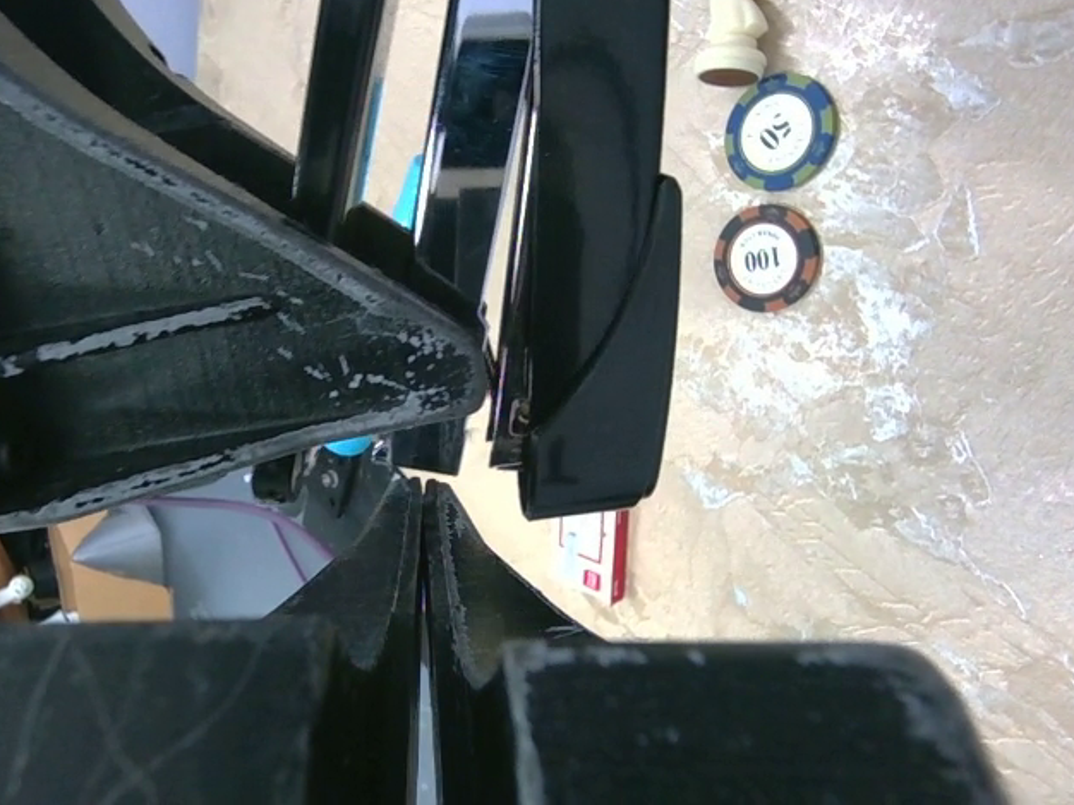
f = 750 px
Prompt: Estimate the camera's range to the poker chip at (x=783, y=126).
A) 0.623 meters
B) 0.404 meters
C) 0.262 meters
Response: C)

Prompt: How wide does the poker chip at (x=783, y=126) measure?
A) 0.039 meters
B) 0.057 meters
Response: A)

